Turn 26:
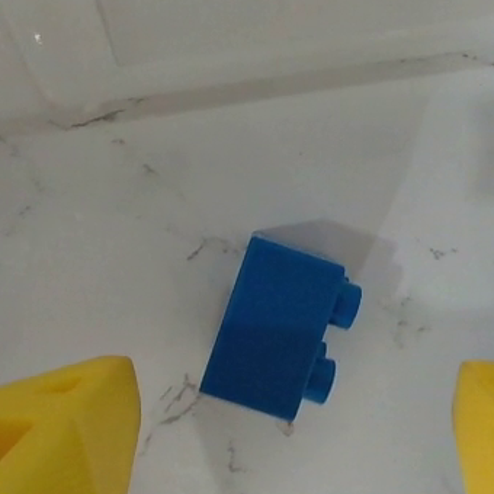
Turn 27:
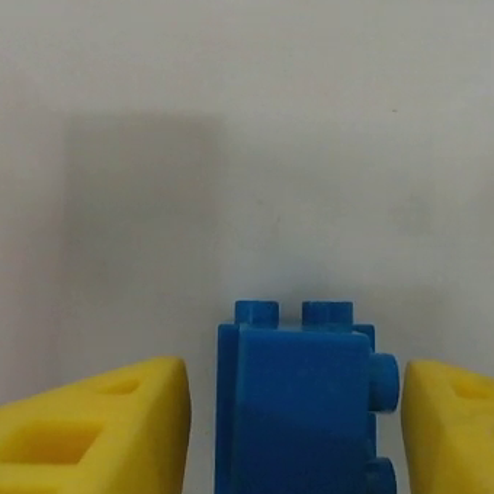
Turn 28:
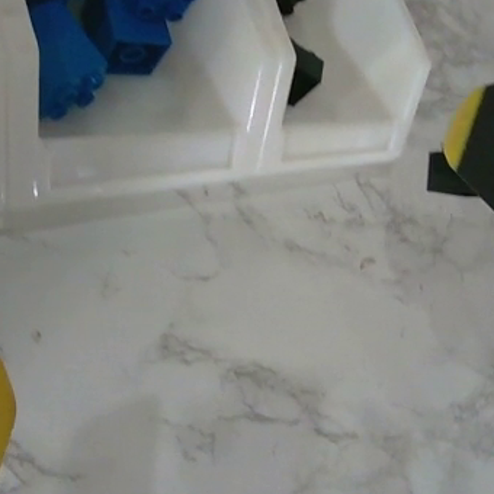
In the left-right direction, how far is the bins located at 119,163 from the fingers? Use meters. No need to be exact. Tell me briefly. About 0.08 meters left.
